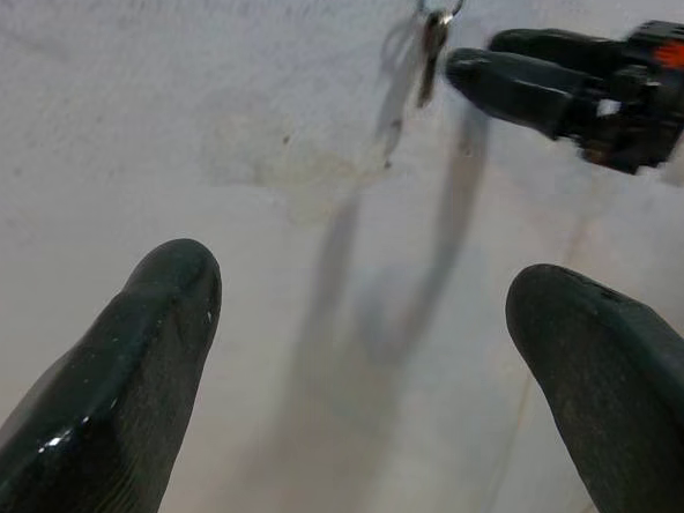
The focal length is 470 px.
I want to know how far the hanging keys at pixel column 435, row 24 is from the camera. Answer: From the viewpoint of this photo, the hanging keys at pixel column 435, row 24 is 25.1 cm away.
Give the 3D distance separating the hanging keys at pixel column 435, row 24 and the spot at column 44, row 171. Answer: The actual distance between the hanging keys at pixel column 435, row 24 and the spot at column 44, row 171 is close to 21.5 cm.
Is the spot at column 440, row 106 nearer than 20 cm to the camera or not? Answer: no
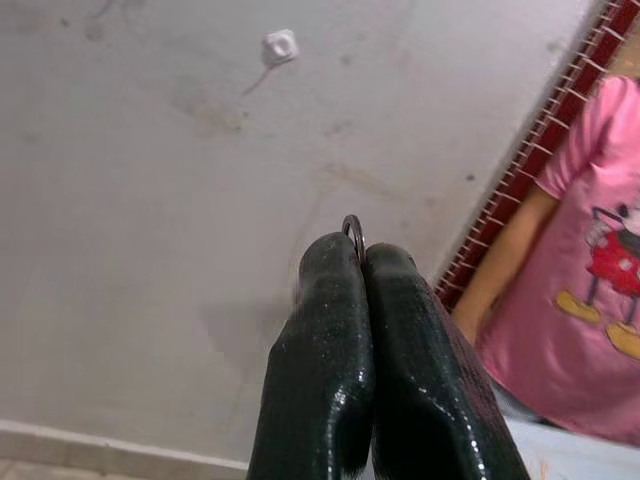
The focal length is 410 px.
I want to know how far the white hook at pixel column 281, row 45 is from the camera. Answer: From the viewpoint of this photo, the white hook at pixel column 281, row 45 is 64.2 cm away.
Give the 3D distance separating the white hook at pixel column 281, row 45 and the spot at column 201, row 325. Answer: The actual distance between the white hook at pixel column 281, row 45 and the spot at column 201, row 325 is close to 51.8 cm.
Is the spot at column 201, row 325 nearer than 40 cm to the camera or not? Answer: no
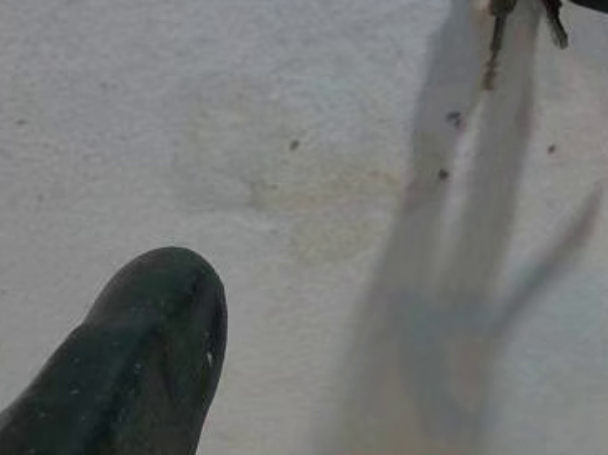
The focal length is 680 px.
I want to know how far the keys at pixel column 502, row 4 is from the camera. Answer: From the viewpoint of this photo, the keys at pixel column 502, row 4 is 26.4 cm away.
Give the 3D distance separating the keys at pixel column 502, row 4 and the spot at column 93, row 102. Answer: The actual distance between the keys at pixel column 502, row 4 and the spot at column 93, row 102 is close to 15.8 cm.
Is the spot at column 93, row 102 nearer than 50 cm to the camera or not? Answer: yes
